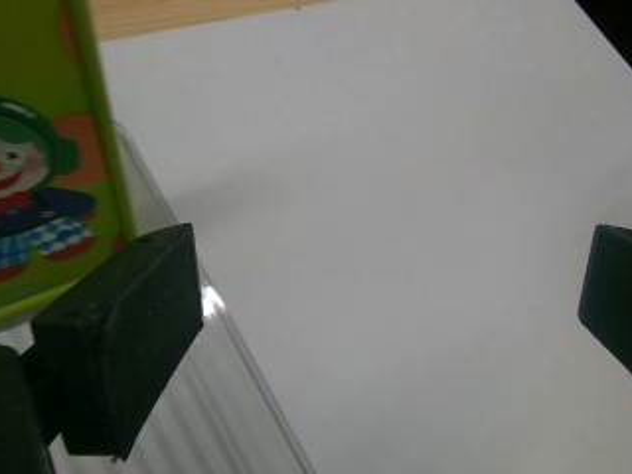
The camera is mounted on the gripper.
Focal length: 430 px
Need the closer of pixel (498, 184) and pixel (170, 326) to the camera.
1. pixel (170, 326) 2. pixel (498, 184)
1
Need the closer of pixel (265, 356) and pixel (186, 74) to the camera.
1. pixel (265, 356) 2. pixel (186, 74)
1
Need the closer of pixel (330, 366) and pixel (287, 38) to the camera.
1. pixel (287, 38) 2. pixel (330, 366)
2
